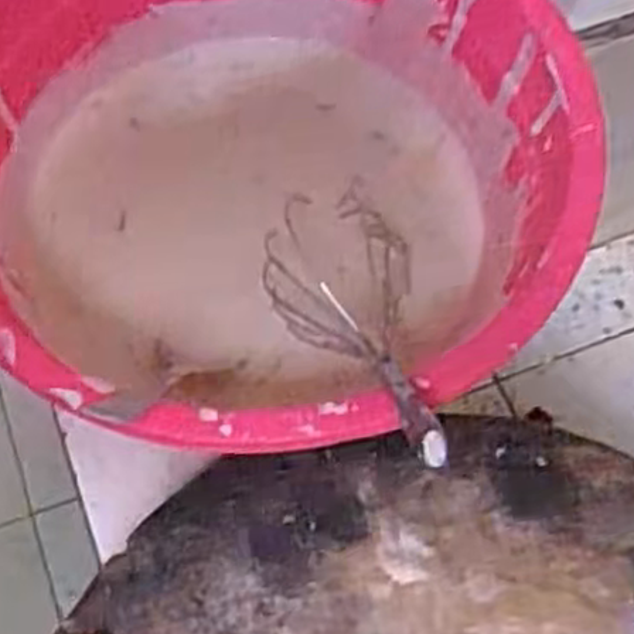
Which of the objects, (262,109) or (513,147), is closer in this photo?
(513,147)

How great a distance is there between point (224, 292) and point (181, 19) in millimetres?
146

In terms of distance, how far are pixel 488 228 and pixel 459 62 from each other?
0.086 metres

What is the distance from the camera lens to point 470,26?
1.520 ft

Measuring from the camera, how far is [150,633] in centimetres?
35.8

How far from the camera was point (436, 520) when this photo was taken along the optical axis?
0.381m

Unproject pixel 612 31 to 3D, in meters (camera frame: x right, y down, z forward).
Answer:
(0.160, -0.157, 0.571)

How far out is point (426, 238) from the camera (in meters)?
0.464

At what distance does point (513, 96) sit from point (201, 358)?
0.579 feet

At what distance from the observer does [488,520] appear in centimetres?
38.3

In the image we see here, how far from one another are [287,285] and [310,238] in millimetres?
31

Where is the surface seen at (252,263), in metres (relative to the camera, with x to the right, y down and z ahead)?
(-0.029, -0.024, 0.454)

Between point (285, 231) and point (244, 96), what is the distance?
3.23 inches

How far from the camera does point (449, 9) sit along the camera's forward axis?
46.6 cm

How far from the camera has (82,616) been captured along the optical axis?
1.171ft

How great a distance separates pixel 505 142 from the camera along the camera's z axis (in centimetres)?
45.4

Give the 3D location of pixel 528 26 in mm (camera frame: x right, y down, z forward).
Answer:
(89, -124, 438)

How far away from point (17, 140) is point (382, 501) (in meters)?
0.230

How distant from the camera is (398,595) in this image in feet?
1.213
